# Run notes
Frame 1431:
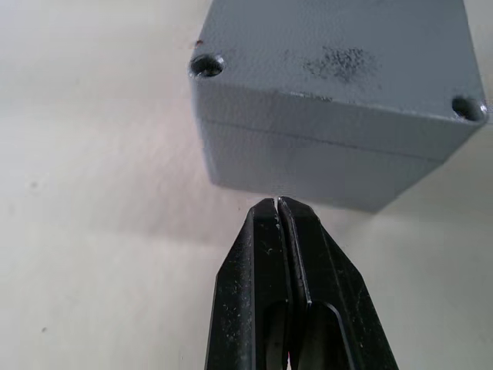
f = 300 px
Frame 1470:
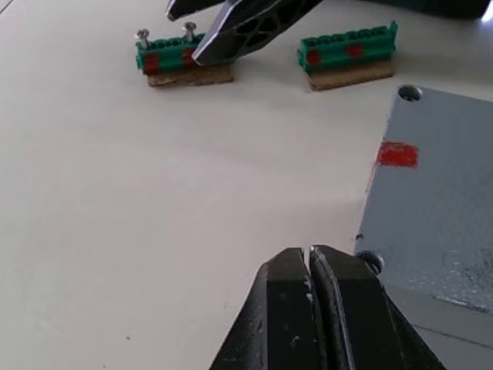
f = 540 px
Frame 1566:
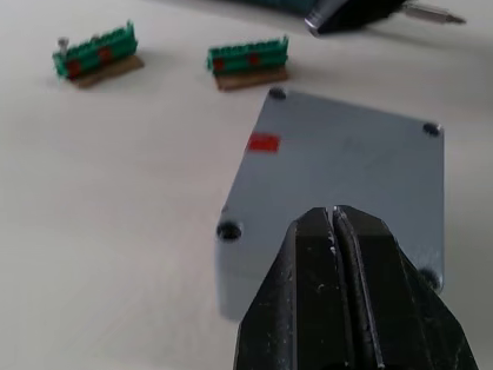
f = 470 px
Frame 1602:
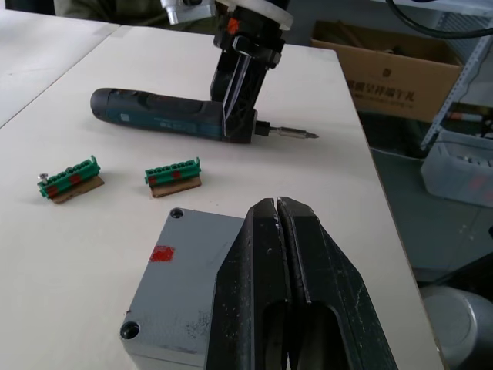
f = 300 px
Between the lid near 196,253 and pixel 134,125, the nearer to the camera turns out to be the lid near 196,253.
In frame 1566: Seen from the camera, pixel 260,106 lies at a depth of 263 millimeters.
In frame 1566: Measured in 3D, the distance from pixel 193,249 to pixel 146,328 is 39 millimeters.
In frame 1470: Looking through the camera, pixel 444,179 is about 150 millimeters away.
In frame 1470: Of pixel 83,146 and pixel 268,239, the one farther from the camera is pixel 83,146.
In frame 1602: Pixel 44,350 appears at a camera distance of 171 millimeters.
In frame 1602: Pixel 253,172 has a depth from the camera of 293 millimeters.
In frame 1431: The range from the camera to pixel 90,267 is 107 millimeters.
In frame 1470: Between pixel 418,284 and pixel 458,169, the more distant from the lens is pixel 458,169.
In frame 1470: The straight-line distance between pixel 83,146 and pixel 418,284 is 168 millimeters.
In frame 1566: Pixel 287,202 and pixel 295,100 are 51 millimeters apart.
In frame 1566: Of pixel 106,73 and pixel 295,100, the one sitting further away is pixel 106,73.
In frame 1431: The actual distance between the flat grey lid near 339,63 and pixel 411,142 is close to 28 millimeters.
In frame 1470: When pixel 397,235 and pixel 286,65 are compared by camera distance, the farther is pixel 286,65.
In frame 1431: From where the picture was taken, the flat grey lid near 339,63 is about 76 millimeters away.
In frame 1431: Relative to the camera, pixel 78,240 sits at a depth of 111 millimeters.
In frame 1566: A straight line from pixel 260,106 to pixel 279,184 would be 116 millimeters long.
